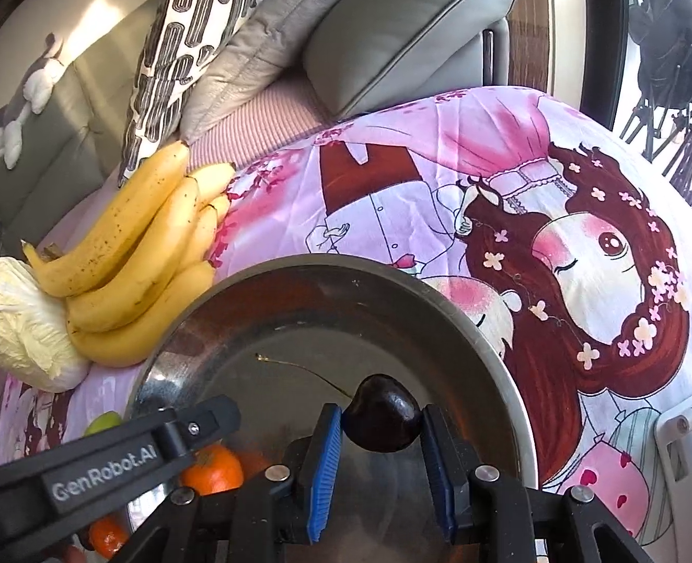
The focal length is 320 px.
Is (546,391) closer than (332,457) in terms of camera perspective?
No

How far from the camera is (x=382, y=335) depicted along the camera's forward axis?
0.165m

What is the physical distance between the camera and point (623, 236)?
148mm

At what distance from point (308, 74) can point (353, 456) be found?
480mm

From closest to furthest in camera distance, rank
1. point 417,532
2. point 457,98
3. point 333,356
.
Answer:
point 417,532 → point 333,356 → point 457,98

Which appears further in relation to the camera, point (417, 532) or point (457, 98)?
point (457, 98)

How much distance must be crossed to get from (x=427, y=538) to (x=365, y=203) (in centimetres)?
21.7

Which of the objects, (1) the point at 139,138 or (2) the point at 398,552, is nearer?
(2) the point at 398,552

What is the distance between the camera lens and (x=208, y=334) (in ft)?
0.622

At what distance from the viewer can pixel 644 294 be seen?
0.412ft

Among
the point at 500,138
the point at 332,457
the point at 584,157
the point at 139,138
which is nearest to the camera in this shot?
the point at 332,457

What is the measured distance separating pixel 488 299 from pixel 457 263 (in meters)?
0.029

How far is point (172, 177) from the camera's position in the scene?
0.666 ft

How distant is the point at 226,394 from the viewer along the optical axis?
0.183 metres

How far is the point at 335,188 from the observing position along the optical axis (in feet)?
0.847

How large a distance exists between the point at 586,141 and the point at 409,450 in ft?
0.944

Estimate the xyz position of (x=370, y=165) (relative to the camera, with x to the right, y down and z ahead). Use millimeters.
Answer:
(19, -101, 264)

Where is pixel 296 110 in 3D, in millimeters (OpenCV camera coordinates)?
(-72, -235, 393)

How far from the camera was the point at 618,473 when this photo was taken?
8.9 cm

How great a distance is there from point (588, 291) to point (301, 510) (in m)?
0.173

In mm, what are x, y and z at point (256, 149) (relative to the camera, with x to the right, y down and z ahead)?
(-117, -173, 382)

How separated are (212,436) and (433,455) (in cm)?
9.1

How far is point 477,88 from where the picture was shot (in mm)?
318
